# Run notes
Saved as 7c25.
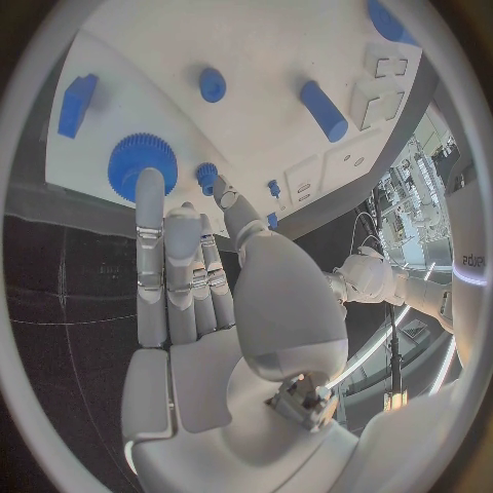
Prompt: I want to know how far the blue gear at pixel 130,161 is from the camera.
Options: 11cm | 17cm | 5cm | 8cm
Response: 8cm

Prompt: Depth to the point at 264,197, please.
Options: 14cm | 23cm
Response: 23cm

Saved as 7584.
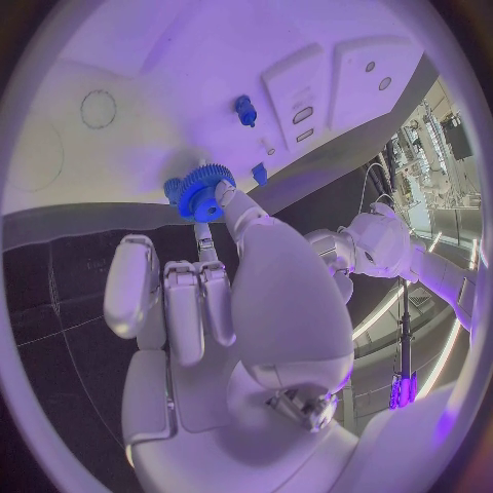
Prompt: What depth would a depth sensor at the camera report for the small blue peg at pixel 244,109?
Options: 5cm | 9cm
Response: 9cm

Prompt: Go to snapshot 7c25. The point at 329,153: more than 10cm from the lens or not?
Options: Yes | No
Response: Yes

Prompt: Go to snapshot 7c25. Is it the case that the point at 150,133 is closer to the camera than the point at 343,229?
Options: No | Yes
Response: Yes

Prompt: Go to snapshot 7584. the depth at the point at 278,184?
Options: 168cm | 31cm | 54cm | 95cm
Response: 31cm

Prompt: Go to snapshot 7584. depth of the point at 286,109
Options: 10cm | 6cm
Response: 10cm

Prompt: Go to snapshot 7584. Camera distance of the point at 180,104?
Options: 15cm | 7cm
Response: 7cm

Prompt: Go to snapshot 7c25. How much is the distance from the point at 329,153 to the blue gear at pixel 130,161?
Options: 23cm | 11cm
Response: 23cm

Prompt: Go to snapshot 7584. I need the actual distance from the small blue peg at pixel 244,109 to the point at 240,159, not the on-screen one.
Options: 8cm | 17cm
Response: 8cm

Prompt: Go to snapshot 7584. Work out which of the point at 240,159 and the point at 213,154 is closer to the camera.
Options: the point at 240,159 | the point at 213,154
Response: the point at 213,154

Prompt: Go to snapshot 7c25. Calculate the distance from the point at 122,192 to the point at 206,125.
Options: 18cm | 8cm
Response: 8cm

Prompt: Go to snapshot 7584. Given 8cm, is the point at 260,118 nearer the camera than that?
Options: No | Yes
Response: No

